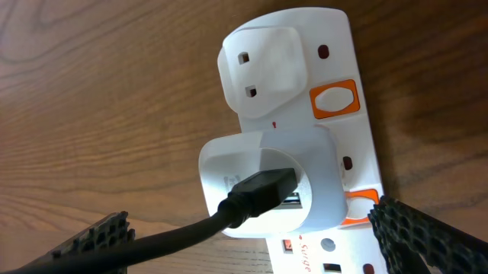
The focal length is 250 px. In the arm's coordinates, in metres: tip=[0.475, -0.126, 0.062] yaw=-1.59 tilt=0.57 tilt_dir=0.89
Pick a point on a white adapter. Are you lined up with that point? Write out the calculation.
White adapter: pixel (290, 78)
Going straight down, the gripper lands at: (255, 214)
Error right in the picture ≈ 0.006 m
Error up in the picture ≈ 0.060 m
Picture right, in the arm's axes = (cos(yaw), sin(yaw)) = (cos(-1.59), sin(-1.59)) = (-0.019, -1.000)
Picture up, in the arm's axes = (-sin(yaw), cos(yaw)) = (1.000, -0.019)
Move = error right × picture right + error up × picture up = 0.006 × (-0.019, -1.000) + 0.060 × (1.000, -0.019) = (0.060, -0.007) m
Target = tip + move = (0.475, -0.126) + (0.060, -0.007) = (0.535, -0.133) m
Length of the move = √(0.060² + (-0.007)²) = 0.060 m
Lined up (within 0.02 m)? 0.060 ≥ 0.02, so no
